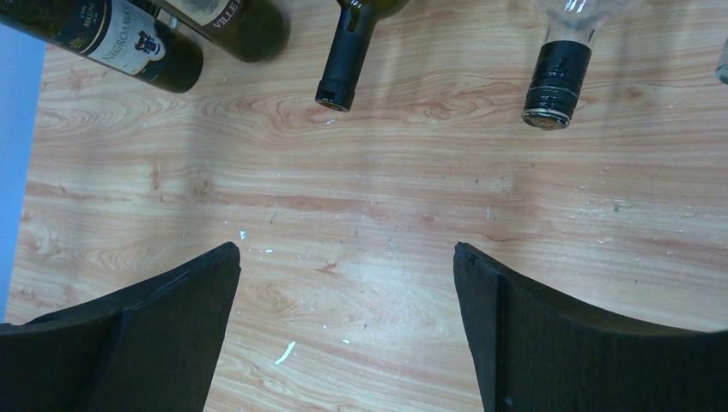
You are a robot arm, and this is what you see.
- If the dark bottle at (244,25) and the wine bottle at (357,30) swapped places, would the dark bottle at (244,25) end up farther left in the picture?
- no
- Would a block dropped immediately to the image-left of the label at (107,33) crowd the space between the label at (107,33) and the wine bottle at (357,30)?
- no
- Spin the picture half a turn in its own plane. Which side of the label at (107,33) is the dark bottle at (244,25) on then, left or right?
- left
